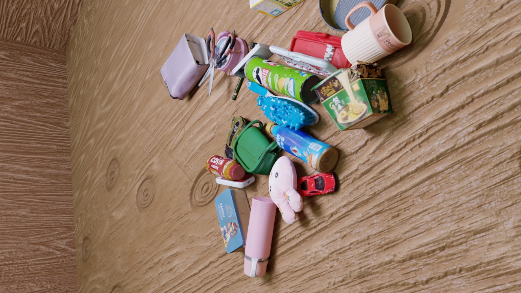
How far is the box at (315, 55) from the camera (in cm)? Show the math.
Edges: (271, 45), (349, 67)
Real size ≈ 18.3 cm
Size in the image = √((349 - 271)² + (67 - 45)²) = 81 px
Focal length ≈ 370 px
Distance = focal length × real size / size in the image = 370 × 18.3 / 81 = 83.6 cm
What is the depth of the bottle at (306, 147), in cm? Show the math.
Edges: (266, 126), (335, 165)
Real size ≈ 18.9 cm
Size in the image = √((335 - 266)² + (165 - 126)²) = 79 px
Distance = focal length × real size / size in the image = 370 × 18.9 / 79 = 88.5 cm
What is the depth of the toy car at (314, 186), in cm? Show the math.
Edges: (297, 187), (336, 181)
Real size ≈ 8.9 cm
Size in the image = √((336 - 297)² + (187 - 181)²) = 39 px
Distance = focal length × real size / size in the image = 370 × 8.9 / 39 = 84.4 cm
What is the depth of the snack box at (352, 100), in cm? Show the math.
Edges: (326, 109), (385, 78)
Real size ≈ 13.3 cm
Size in the image = √((385 - 326)² + (109 - 78)²) = 67 px
Distance = focal length × real size / size in the image = 370 × 13.3 / 67 = 73.4 cm
